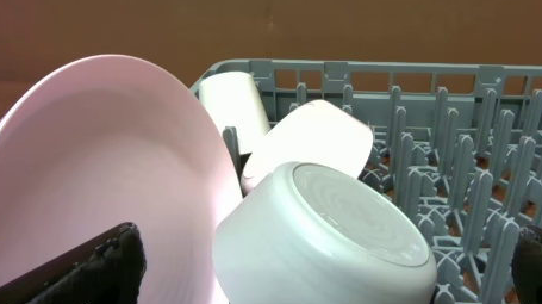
(1) need to line up on the cup at (323, 255), how much each way
Use centimeters.
Solution: 0.2 centimeters to the left / 5.1 centimeters down
(2) How far should I advance the hand so its fingertips are level with the cup at (323, 255)? Use centimeters.
Solution: 4.6 centimeters
